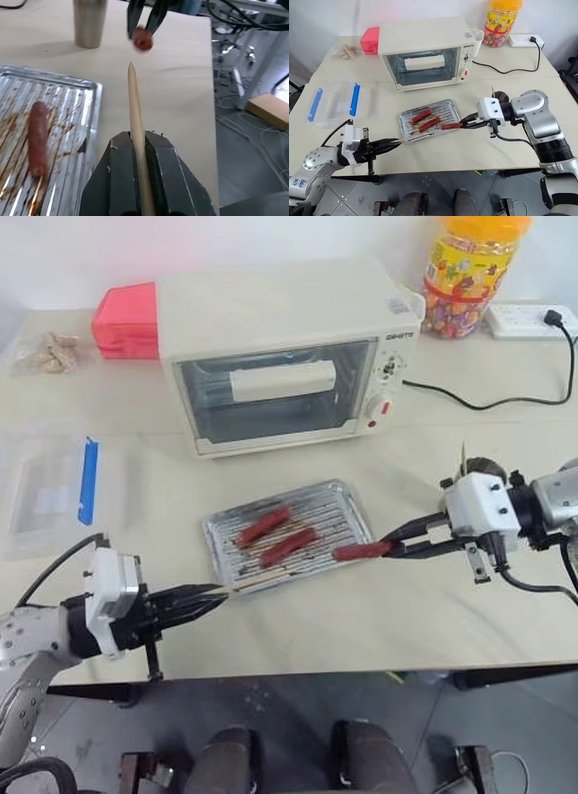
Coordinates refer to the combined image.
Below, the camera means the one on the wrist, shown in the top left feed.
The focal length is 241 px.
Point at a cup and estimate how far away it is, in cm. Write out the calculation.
Position in the image: (90, 17)
Edges: (74, 18), (104, 18)
Apparent size = 104 − 74 = 30 px
Physical size ≈ 5.1 cm
Depth = focal length × physical size / apparent size = 241 × 5.1 / 30 = 41.0 cm
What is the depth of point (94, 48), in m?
0.421
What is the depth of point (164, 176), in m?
0.066
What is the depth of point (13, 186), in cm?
18.7
